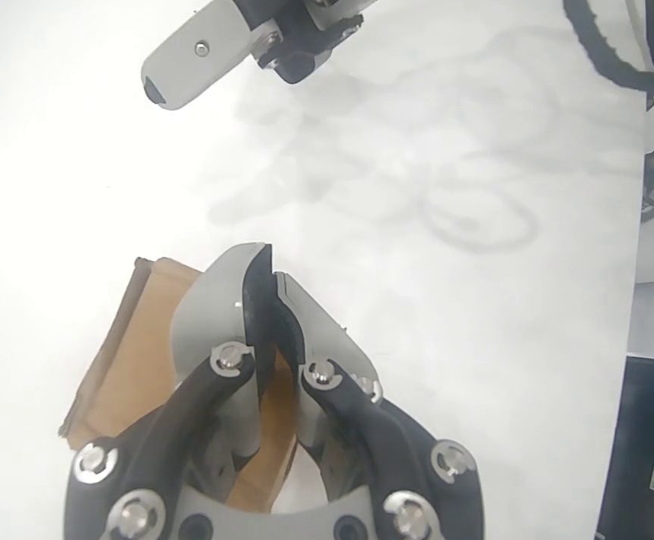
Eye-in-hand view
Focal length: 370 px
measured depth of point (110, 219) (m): 0.243
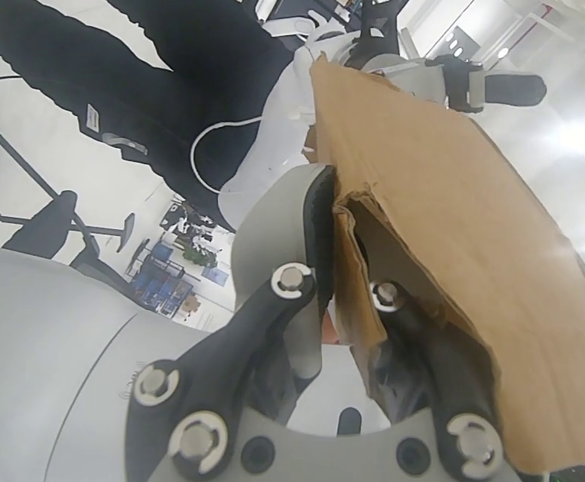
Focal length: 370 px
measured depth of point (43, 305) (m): 0.407
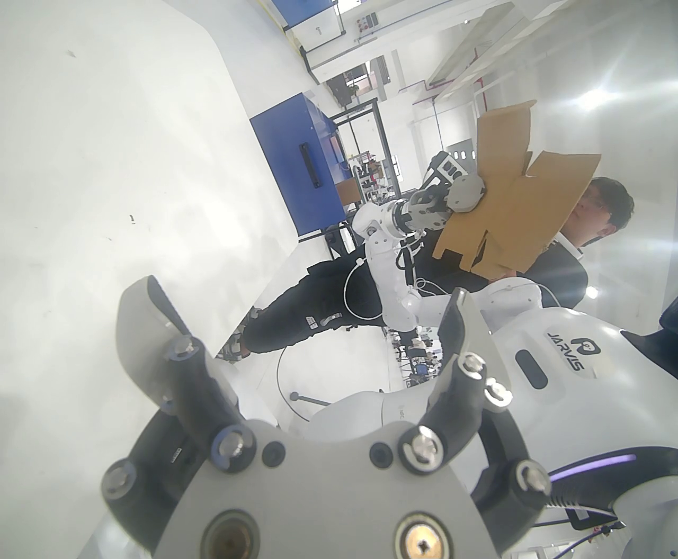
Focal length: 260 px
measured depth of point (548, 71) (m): 4.198
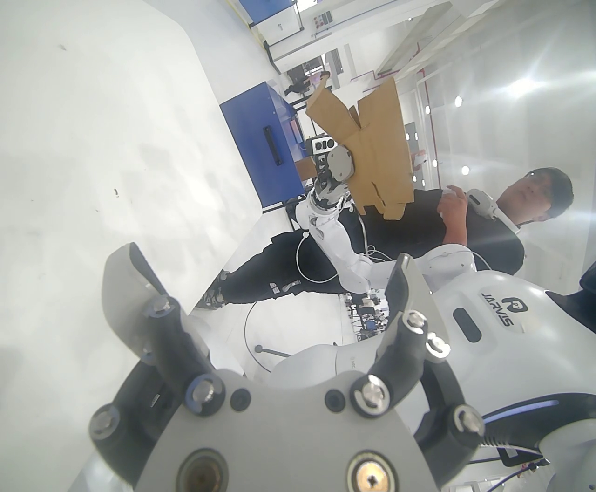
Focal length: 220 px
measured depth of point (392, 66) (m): 6.258
